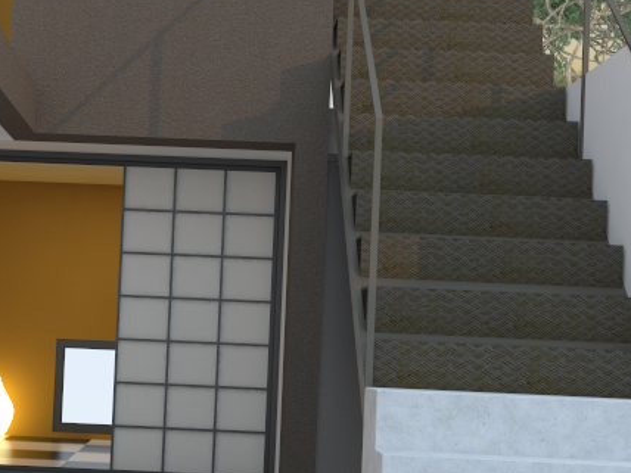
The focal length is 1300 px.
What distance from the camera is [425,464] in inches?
178

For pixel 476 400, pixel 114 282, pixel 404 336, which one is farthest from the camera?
pixel 114 282

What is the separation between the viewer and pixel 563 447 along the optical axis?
15.6 ft

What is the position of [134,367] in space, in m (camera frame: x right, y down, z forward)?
(-1.08, 0.78, 7.69)

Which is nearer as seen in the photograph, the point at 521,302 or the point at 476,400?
the point at 476,400

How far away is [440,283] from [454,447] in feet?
3.43

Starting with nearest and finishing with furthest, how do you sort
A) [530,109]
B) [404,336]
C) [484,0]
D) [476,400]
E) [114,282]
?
[476,400]
[404,336]
[530,109]
[484,0]
[114,282]

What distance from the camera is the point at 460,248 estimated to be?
5.66 m

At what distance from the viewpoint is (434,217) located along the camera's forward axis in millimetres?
5902

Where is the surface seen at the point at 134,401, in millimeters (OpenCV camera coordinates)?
(-1074, 985, 7675)

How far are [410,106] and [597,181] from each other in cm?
104

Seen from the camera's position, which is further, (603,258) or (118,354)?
(118,354)

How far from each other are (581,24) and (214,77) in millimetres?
7601

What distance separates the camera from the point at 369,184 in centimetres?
614

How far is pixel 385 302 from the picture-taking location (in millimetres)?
5341

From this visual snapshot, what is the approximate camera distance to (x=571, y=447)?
477 centimetres

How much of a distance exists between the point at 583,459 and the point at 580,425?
0.40 ft

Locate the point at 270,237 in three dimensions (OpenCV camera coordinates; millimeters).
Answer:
(-272, 10, 7827)

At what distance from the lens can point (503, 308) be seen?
17.7 ft

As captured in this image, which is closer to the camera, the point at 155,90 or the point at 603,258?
the point at 603,258

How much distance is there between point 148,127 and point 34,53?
0.74m

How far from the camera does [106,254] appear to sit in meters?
10.4

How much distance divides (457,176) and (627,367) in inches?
55.1
